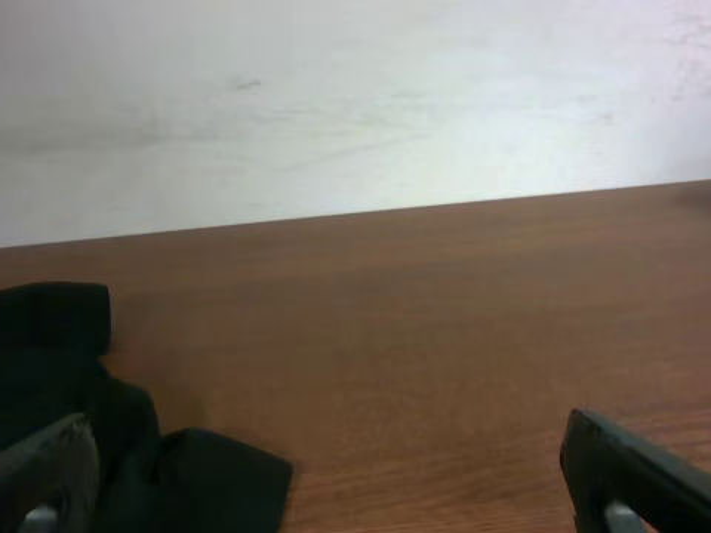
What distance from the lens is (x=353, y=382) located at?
35.9cm

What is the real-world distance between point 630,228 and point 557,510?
40.3cm

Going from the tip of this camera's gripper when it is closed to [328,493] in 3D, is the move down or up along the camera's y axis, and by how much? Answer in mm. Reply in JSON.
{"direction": "down", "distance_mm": 98}

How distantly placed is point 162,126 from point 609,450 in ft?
1.892

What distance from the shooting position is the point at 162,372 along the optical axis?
1.223ft

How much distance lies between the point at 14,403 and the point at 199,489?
12.4cm

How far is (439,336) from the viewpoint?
1.324 ft

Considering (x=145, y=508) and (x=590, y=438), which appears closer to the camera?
(x=590, y=438)

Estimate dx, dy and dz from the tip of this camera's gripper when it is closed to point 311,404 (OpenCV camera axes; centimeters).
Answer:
(-2.6, 6.4, 24.6)

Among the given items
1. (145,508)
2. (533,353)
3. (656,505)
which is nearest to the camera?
(656,505)

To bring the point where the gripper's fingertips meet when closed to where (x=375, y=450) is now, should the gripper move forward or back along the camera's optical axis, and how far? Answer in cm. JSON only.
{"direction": "forward", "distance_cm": 21.0}

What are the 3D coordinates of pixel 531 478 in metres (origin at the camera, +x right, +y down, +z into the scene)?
(0.102, 0.125, 0.285)

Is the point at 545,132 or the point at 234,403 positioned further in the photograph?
the point at 545,132

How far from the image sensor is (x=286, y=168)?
597mm

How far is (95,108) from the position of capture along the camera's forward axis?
1.748ft

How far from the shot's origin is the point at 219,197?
1.982 feet

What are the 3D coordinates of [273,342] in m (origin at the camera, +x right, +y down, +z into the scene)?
(-0.070, 0.064, 0.403)

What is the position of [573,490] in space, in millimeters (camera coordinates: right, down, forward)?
(42, 43, 94)

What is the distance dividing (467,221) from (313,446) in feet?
1.243

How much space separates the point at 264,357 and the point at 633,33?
1.854ft

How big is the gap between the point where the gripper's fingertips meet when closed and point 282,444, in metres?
0.234

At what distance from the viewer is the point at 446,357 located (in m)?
0.381

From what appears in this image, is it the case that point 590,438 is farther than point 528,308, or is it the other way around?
point 528,308

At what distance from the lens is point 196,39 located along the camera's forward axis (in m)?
0.515

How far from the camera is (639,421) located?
1.051ft

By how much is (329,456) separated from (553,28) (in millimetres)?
533

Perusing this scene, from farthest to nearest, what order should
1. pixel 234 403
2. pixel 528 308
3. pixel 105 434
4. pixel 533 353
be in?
pixel 528 308 > pixel 533 353 > pixel 234 403 > pixel 105 434
